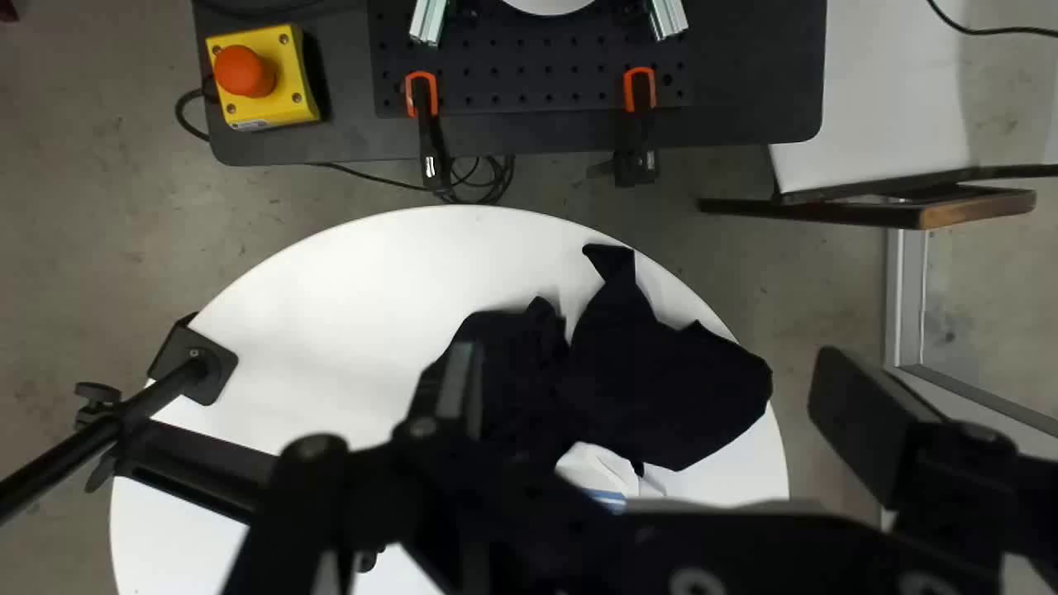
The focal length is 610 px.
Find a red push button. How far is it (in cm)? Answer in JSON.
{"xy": [243, 70], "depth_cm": 50.0}
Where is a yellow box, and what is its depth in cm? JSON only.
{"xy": [285, 91], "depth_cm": 52.8}
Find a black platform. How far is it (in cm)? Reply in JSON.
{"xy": [536, 131], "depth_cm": 59.5}
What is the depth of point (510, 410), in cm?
78.1
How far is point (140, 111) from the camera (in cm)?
140.9
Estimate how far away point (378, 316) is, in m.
0.774
